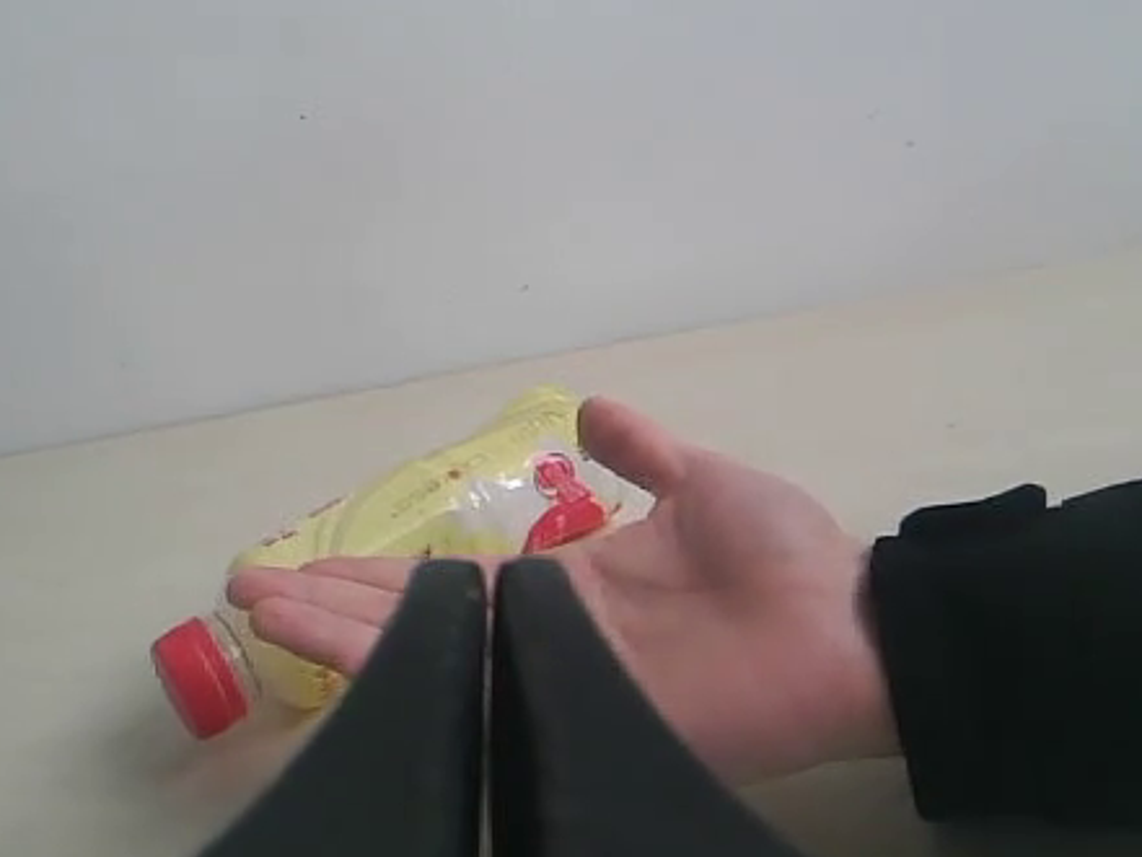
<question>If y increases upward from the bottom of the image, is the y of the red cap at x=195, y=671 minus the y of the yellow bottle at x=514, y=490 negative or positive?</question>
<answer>negative</answer>
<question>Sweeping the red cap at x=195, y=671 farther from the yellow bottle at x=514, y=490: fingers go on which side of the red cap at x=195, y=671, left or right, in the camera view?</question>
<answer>right</answer>
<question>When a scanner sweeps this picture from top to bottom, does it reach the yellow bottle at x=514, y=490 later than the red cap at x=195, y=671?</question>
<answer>no</answer>
